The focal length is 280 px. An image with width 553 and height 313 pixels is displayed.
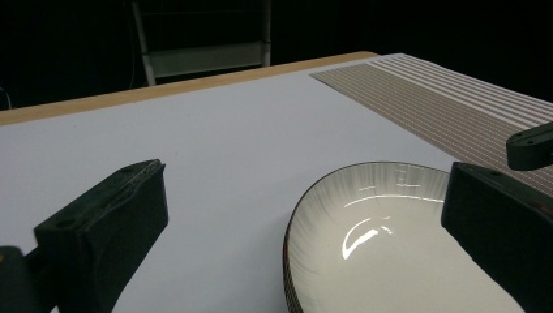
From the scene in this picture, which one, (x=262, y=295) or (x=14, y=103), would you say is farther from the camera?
(x=14, y=103)

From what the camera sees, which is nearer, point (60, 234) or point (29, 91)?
point (60, 234)

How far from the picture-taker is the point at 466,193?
0.083 metres

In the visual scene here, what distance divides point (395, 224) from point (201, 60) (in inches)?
65.67

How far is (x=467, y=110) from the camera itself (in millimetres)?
427

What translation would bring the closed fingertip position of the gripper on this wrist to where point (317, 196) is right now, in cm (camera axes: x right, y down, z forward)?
(2.1, 2.4, 10.0)

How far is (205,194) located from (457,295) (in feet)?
0.694

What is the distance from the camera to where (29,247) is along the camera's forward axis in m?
0.209

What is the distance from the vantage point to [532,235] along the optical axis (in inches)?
2.52

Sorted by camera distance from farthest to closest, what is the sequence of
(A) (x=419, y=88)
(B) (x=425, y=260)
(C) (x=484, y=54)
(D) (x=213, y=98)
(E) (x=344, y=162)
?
(C) (x=484, y=54)
(A) (x=419, y=88)
(D) (x=213, y=98)
(E) (x=344, y=162)
(B) (x=425, y=260)

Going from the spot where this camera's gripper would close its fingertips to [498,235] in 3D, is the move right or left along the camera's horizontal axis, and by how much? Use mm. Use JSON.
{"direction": "right", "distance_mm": 47}

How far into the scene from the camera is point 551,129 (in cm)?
20.6

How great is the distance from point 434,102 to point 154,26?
1504 millimetres

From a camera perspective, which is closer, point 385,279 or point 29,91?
point 385,279

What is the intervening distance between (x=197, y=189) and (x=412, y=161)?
0.239 m

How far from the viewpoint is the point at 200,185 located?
0.902ft

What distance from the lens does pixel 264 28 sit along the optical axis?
5.503 ft

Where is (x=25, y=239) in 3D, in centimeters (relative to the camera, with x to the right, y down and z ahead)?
(-19.1, 6.4, 21.4)

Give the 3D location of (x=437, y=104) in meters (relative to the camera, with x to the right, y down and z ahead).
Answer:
(0.253, -0.080, 0.438)

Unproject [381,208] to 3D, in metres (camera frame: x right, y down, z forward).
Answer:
(0.088, 0.043, 0.234)

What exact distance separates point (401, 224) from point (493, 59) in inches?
31.31

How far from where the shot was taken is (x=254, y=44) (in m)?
1.737

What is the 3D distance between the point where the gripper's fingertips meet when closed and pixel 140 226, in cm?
6.2

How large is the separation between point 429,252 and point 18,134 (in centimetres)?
45.1

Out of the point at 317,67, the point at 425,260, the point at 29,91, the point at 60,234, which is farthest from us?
the point at 29,91

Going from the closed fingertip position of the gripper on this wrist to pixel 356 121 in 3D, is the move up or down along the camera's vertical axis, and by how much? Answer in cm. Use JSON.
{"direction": "up", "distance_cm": 5.4}

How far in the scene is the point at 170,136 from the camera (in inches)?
13.47
